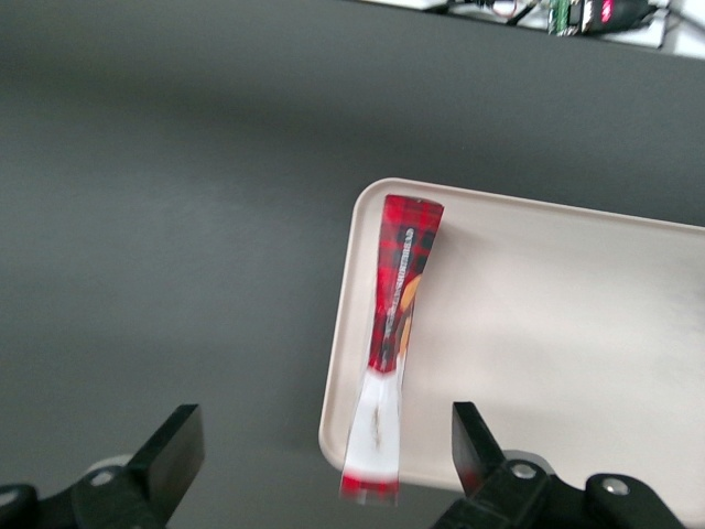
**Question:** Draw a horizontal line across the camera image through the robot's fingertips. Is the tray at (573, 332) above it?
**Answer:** Yes.

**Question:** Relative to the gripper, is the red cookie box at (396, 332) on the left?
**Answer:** No.

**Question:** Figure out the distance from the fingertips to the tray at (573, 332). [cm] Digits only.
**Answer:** 30.4

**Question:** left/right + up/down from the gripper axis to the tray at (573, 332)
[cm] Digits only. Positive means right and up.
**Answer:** (21.0, -4.0)

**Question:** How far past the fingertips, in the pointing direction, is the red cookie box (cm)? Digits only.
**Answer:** 12.1

